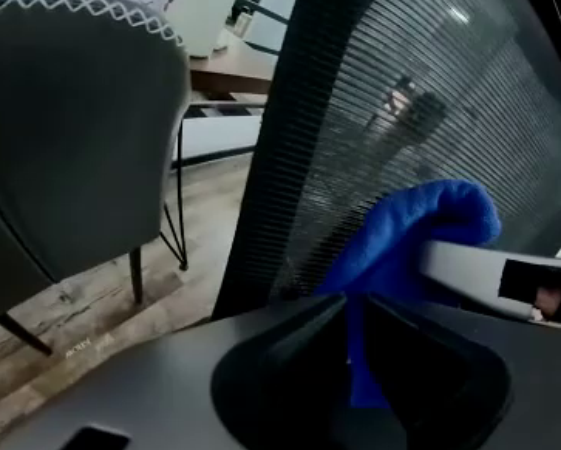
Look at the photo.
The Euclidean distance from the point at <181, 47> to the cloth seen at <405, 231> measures 19.4 cm.
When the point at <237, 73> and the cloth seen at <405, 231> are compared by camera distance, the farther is the point at <237, 73>.
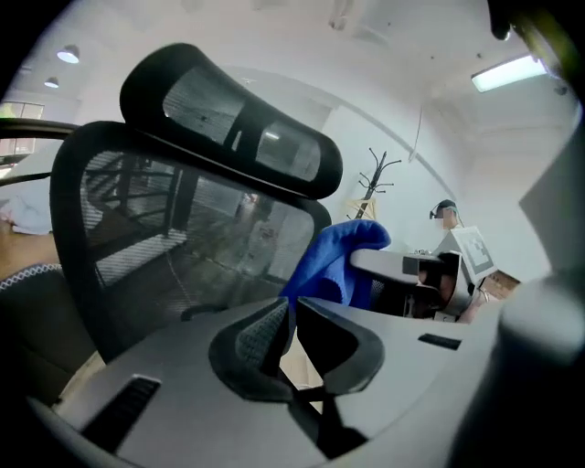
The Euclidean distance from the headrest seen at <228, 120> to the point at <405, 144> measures 194.6 cm.
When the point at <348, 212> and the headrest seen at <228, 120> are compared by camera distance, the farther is the point at <348, 212>.
